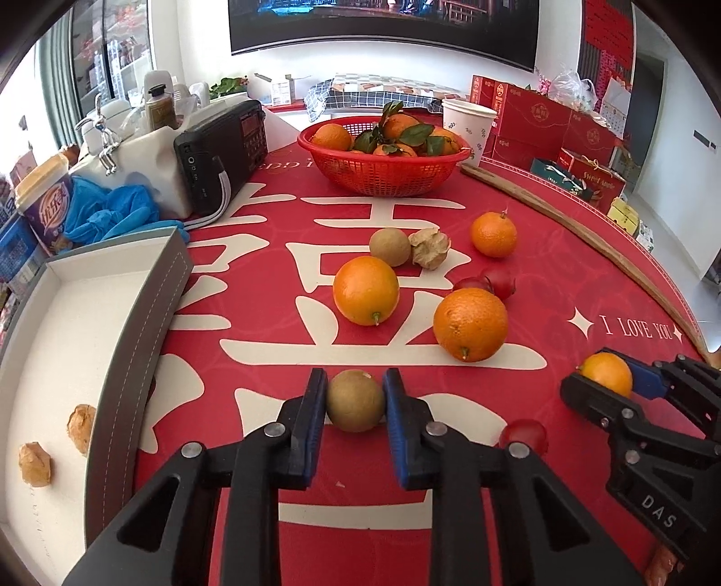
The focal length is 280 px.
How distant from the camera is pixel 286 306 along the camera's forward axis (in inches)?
6.37

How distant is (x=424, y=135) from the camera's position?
0.675 ft

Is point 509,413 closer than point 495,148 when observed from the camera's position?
Yes

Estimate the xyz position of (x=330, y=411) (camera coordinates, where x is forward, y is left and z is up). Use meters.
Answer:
(0.102, 0.009, -0.040)

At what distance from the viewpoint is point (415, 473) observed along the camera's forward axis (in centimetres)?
6.3

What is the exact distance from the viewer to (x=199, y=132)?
0.167 metres

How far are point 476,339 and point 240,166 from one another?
10.72 inches

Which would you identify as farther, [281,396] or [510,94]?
[510,94]

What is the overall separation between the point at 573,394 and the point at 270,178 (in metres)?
0.332

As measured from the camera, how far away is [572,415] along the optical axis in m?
0.111

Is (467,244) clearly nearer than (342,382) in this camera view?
No

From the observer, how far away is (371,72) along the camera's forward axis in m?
1.246

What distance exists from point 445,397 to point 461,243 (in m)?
0.127

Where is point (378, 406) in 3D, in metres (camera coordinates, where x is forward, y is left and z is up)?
(0.102, -0.010, -0.038)

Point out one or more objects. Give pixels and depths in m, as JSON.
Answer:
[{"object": "papery husk fruit", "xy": [431, 248], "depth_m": 0.164}, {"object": "brown round fruit", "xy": [355, 400], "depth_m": 0.099}, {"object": "paper cup", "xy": [467, 122], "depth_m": 0.255}, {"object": "grey tray", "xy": [135, 316], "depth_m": 0.109}, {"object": "black radio", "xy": [221, 153], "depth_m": 0.201}]

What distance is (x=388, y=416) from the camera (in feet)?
0.329

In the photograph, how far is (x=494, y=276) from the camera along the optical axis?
153 millimetres

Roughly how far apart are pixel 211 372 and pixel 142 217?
162 millimetres
